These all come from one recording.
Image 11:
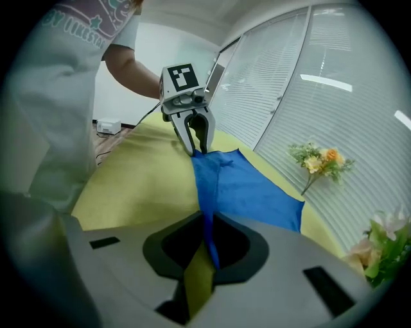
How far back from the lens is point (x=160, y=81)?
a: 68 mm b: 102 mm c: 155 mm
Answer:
c
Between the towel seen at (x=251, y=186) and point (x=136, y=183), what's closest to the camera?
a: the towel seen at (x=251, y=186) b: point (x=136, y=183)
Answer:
b
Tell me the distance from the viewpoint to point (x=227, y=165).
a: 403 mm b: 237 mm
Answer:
b
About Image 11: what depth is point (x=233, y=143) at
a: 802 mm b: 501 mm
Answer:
b
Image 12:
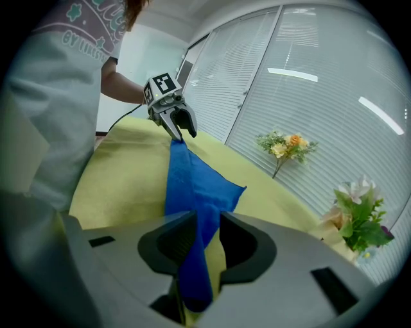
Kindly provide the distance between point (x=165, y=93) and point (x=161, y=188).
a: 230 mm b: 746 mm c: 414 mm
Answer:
a
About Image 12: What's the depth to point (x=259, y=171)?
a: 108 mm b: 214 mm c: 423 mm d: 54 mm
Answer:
c
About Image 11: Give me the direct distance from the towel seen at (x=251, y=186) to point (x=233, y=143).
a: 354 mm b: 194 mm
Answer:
a
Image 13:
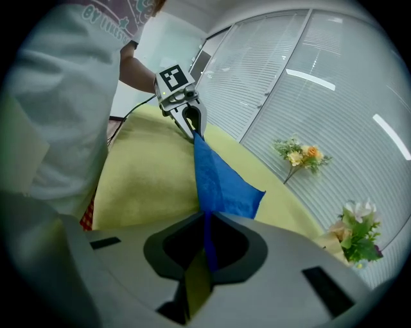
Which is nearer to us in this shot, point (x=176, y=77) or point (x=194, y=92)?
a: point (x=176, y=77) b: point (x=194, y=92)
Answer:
a
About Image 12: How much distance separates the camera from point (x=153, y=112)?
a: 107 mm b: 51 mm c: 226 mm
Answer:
c
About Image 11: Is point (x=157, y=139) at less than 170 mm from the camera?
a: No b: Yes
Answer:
a
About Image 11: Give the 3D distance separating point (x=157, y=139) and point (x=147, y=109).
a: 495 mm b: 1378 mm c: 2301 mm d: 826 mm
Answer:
c
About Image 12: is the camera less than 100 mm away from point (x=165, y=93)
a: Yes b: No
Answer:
b
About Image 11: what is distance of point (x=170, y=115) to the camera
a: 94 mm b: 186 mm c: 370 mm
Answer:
b
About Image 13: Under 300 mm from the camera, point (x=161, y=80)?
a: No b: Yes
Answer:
b
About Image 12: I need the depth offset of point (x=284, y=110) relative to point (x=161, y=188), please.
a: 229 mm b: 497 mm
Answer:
a
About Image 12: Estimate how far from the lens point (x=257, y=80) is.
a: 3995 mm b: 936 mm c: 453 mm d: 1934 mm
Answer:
c
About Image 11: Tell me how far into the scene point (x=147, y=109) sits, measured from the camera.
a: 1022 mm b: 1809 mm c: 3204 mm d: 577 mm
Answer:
b
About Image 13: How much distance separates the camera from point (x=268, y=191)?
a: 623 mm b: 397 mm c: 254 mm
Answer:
c
